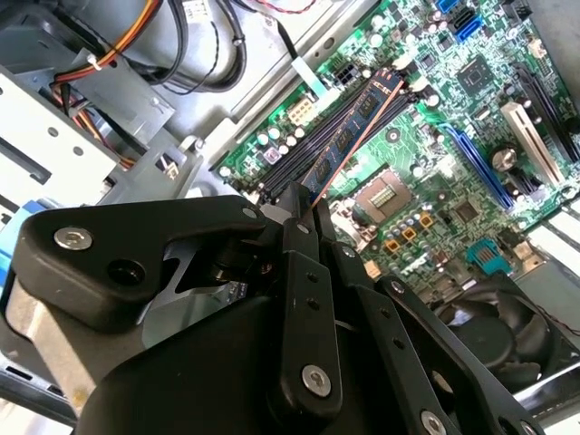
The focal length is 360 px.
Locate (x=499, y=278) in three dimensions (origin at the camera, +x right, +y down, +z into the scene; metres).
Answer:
(0.171, 0.050, 0.288)

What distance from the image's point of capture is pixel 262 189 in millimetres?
294

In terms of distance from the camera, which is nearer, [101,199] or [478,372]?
[478,372]

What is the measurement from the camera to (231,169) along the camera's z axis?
0.294 metres

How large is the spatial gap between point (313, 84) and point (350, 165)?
0.077 meters

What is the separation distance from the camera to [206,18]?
0.800ft

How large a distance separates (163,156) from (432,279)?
0.278 meters

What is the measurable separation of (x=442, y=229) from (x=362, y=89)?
0.505ft

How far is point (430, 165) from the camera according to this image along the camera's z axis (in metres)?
0.300

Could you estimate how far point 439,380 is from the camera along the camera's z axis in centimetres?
9.3

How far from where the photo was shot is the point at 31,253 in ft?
0.206

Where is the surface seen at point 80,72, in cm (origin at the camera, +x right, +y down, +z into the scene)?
(-12.4, -8.6, 21.1)

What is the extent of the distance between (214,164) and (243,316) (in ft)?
0.771

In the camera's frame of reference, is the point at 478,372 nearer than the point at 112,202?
Yes

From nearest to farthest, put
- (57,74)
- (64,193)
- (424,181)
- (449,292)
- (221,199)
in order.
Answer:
(221,199) < (64,193) < (57,74) < (424,181) < (449,292)

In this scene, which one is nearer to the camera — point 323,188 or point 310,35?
point 323,188

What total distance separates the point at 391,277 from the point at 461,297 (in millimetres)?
222

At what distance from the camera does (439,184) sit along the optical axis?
30.9 cm

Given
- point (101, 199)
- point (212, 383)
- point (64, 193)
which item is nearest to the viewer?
point (212, 383)

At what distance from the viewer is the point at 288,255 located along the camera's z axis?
0.099 meters

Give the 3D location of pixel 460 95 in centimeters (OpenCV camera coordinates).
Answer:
(13.2, -9.4, 27.4)

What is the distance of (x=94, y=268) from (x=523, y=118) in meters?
0.308

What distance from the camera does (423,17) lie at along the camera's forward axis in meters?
0.247
